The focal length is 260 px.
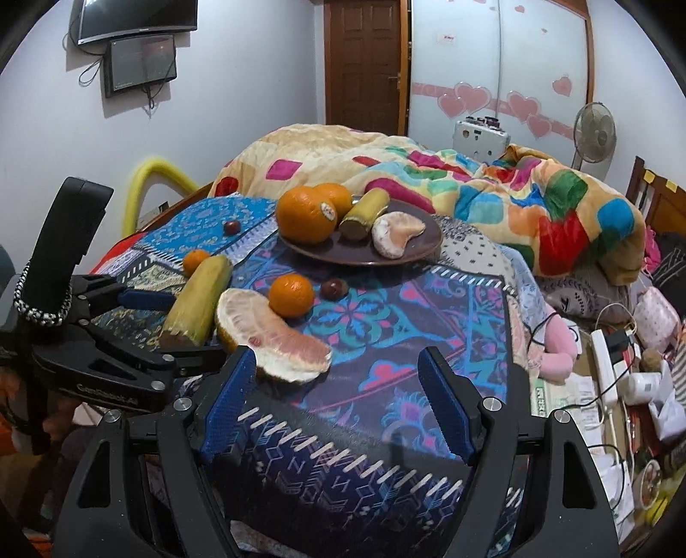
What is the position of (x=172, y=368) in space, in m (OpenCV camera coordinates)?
(-0.088, 0.045, 0.119)

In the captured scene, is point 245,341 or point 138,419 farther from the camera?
point 245,341

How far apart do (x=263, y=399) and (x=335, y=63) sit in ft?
9.864

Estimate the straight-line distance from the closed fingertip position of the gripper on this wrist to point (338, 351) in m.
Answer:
0.061

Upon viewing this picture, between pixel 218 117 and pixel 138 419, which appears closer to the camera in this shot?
pixel 138 419

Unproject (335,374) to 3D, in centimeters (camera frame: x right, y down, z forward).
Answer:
(0.0, 6.1, 17.3)

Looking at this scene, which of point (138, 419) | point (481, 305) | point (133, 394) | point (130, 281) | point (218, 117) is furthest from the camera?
point (218, 117)

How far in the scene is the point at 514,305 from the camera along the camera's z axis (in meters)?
0.221

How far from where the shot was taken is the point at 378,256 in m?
0.273

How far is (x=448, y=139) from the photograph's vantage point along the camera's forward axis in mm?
1689

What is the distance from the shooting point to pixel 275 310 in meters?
0.205

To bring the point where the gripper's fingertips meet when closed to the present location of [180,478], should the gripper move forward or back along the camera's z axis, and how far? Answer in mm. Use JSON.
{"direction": "back", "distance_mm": 86}

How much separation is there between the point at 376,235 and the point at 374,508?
242 millimetres

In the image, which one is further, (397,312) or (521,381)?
(397,312)

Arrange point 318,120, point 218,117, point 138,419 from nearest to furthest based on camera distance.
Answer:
point 138,419, point 218,117, point 318,120

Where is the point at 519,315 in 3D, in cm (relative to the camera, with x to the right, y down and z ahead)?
(17.9, 3.0, 21.2)

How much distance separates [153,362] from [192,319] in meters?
0.062

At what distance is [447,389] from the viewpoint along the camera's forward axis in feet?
0.268

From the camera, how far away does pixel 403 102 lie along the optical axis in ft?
5.331

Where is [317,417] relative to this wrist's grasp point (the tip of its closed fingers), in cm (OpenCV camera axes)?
(-1.2, 4.4, 1.8)

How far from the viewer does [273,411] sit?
0.148 m

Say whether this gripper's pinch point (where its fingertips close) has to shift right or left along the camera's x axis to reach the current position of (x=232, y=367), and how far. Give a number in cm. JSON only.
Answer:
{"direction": "left", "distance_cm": 4.1}

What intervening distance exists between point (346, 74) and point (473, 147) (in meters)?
1.649

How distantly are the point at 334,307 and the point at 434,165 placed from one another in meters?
0.870

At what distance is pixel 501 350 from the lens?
0.588 ft

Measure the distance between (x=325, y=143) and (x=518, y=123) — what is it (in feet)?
5.443

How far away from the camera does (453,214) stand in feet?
1.701
